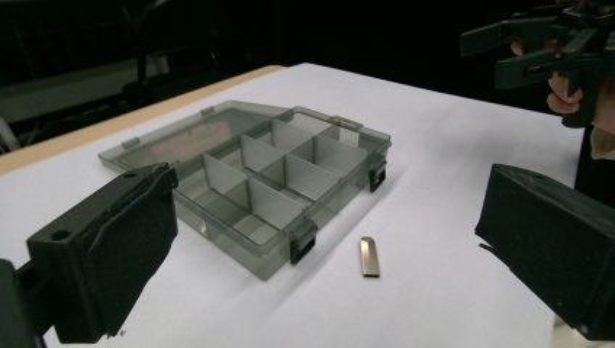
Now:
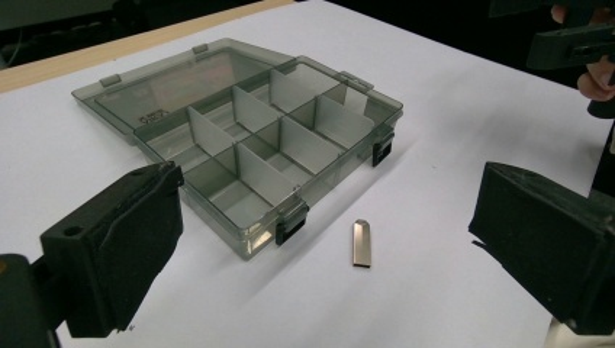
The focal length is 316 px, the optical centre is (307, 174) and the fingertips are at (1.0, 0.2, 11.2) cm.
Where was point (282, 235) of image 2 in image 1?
[295, 254]
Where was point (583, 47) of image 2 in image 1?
[535, 67]
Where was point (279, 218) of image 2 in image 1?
[291, 236]
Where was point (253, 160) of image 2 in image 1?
[264, 191]
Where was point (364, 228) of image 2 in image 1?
[369, 244]
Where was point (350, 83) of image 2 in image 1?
[342, 124]
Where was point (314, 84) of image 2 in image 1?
[310, 128]
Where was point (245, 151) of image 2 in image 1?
[257, 184]
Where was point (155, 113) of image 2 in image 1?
[173, 164]
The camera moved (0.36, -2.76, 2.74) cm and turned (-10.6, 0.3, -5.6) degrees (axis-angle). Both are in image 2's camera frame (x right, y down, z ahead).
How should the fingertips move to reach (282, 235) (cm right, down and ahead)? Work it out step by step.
In image 1: (295, 254)
Lens distortion: small
With the camera's turn undone = (295, 254) rotated by (10.6, -0.3, 5.6) degrees = (289, 192)
Parallax in y = 192 − 235 = -43 px
Pixels from centre = 192 − 174 = 18 px
Depth = (focal length × move down − pixels from centre × move ahead) ÷ parallax = (316 × (-2.76) − 18 × 2.74) ÷ (-43) = (-872.16 − 49.32) ÷ (-43) = -921.48 ÷ (-43) = 21.4 cm
Right of the camera = (x − centre x) × depth ÷ focal length = (282 − 307) × 21.4 ÷ 316 = -1.7 cm
Down from the camera = (y − centre y) × depth ÷ focal length = (235 − 174) × 21.4 ÷ 316 = 4.1 cm
From the fingertips = (right, down, depth) − fingertips = (-1.7, 4.1, 21.4) − (1.0, 0.2, 11.2) = (-2.7, 3.9, 10.2) cm
Is that point where the fingertips would close? no
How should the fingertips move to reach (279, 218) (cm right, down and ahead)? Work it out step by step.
In image 1: (291, 236)
Lens distortion: small
With the camera's turn undone = (291, 236) rotated by (10.6, -0.3, 5.6) degrees = (287, 175)
Parallax in y = 175 − 218 = -43 px
Pixels from centre = 175 − 174 = 1 px
Depth = (focal length × move down − pixels from centre × move ahead) ÷ parallax = (316 × (-2.76) − 1 × 2.74) ÷ (-43) = (-872.16 − 2.74) ÷ (-43) = -874.9 ÷ (-43) = 20.3 cm
Right of the camera = (x − centre x) × depth ÷ focal length = (279 − 307) × 20.3 ÷ 316 = -1.8 cm
Down from the camera = (y − centre y) × depth ÷ focal length = (218 − 174) × 20.3 ÷ 316 = 2.8 cm
From the fingertips = (right, down, depth) − fingertips = (-1.8, 2.8, 20.3) − (1.0, 0.2, 11.2) = (-2.8, 2.6, 9.1) cm
Is that point where the fingertips would close? no
